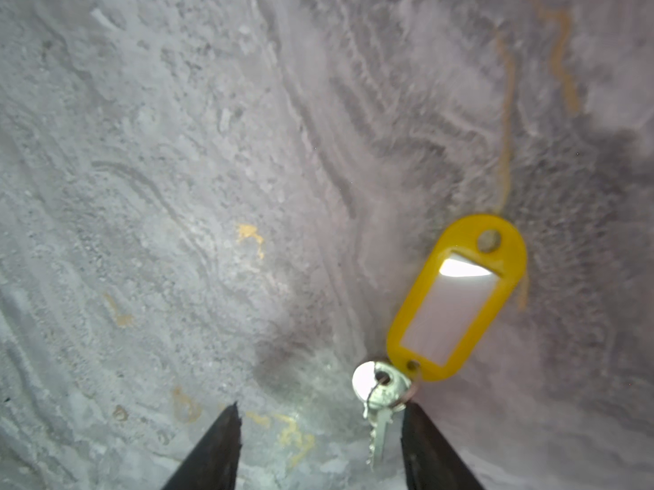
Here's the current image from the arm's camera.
Tearing strips off a print of this image starting at its bottom, which of the keys located at (441, 314) or the silver key located at (380, 392) is torn away first?
the silver key
Would cropping away the right half of the photo leave the keys located at (441, 314) in it?
no
If I'm looking into the lens and want the silver key located at (380, 392) moved next to the yellow tag located at (505, 276), do I move it to my right or left?
left
If a sheet were pulled sideways across the picture so it covered the silver key located at (380, 392) before the yellow tag located at (505, 276), which side would it come from, right or left?
left
If a gradient fades the image to black at its top edge, which of the yellow tag located at (505, 276) or the silver key located at (380, 392) would be dimmed more?
the yellow tag
For someone facing the lens head-on, which arm, right or left, could reach the keys located at (441, 314) without crossing their body?
left
